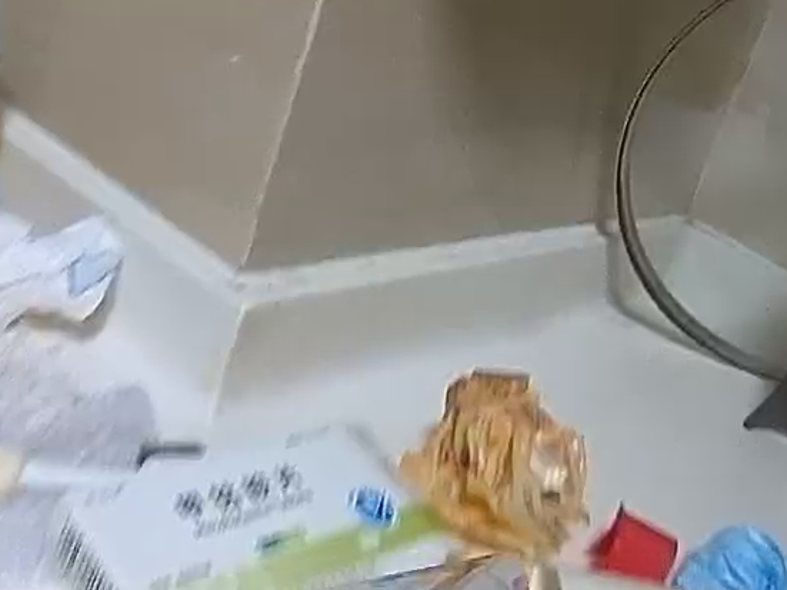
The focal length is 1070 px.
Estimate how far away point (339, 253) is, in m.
0.469
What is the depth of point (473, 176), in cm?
51.5
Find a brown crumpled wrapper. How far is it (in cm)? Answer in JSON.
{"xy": [499, 465], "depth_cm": 40.9}
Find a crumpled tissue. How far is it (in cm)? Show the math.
Location: (19, 265)
Endpoints: (11, 325), (16, 220)
Span in pixels = sqrt((16 - 11)^2 + (325 - 220)^2) = 105 px
True span ≈ 4.6 cm
Distance = focal length * true span / span in pixels = 1070 * 4.6 / 105 = 46.9 cm
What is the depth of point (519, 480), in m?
0.409
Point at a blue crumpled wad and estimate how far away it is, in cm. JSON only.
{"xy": [746, 575], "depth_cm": 41.0}
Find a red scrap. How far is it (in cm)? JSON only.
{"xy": [634, 542], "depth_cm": 40.4}
